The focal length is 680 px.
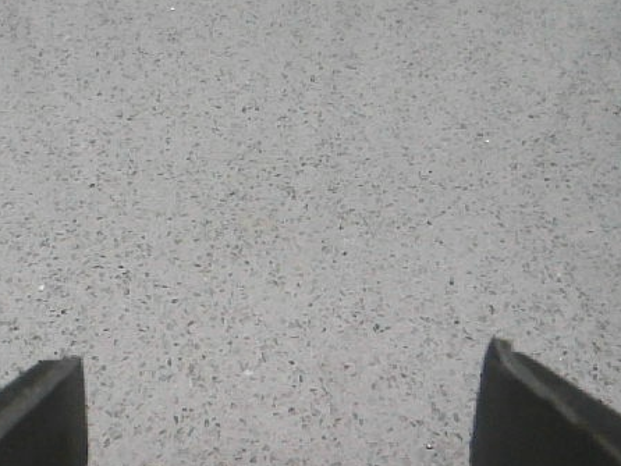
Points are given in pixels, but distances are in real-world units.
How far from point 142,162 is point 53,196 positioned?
0.045 metres

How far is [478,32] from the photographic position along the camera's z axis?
406mm

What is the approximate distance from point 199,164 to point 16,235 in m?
0.091

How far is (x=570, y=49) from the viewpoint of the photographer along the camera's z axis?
1.311 feet

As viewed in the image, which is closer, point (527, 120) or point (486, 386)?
point (486, 386)

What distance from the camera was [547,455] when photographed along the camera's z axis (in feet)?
0.301

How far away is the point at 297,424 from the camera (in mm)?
258

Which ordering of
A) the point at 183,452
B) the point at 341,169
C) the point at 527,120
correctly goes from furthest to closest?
the point at 527,120 → the point at 341,169 → the point at 183,452

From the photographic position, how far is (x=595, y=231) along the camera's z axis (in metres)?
0.320

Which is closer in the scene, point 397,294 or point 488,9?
point 397,294

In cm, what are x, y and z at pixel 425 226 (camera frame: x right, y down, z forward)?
(5.3, -0.3, 31.8)

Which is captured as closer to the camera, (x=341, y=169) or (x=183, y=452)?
(x=183, y=452)

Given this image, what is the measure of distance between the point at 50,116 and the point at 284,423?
0.206 m

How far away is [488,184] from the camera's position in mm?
335

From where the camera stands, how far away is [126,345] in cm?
27.5

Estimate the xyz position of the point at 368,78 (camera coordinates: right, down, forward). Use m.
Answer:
(0.032, -0.085, 0.379)

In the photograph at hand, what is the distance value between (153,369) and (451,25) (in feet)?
0.881

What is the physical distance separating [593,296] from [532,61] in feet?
0.507

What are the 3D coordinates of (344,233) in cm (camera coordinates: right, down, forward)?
(1.6, 0.0, 31.4)

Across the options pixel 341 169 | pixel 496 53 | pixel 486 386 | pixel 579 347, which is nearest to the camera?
pixel 486 386

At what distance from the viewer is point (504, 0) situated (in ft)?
1.396

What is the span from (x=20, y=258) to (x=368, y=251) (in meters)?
0.155

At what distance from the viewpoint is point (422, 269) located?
303 mm
